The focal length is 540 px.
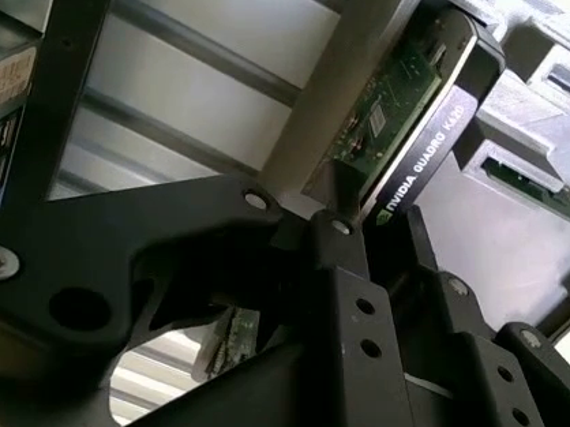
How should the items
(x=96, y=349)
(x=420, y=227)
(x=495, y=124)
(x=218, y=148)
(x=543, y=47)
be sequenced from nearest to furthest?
(x=96, y=349), (x=420, y=227), (x=543, y=47), (x=495, y=124), (x=218, y=148)

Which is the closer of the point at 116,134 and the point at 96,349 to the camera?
the point at 96,349

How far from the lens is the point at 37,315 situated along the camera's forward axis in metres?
0.065

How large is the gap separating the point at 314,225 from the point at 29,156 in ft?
0.453

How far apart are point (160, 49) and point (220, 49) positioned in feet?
0.072

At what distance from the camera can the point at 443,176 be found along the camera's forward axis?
209 millimetres

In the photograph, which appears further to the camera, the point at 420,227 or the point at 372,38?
the point at 372,38

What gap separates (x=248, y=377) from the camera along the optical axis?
74mm

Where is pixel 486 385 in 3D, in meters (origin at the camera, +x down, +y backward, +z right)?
(0.028, -0.084, 0.032)

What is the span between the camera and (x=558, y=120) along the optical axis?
19.3cm

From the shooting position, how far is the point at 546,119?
7.59 inches

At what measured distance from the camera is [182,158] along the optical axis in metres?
0.224

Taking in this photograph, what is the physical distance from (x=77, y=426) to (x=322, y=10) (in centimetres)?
16.1

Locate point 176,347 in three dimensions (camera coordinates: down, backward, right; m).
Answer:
(0.068, -0.280, -0.055)

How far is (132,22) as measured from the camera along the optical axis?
199 mm

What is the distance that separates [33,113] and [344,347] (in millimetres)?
165

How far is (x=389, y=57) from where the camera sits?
164mm

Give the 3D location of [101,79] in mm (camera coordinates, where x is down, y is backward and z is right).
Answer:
(-50, -211, -68)

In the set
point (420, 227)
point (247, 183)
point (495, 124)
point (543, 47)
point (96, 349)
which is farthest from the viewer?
point (495, 124)

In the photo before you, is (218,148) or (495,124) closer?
(495,124)

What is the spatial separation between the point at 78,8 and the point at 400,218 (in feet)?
0.406

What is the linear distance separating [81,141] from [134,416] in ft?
0.552

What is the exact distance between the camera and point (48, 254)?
2.94 inches
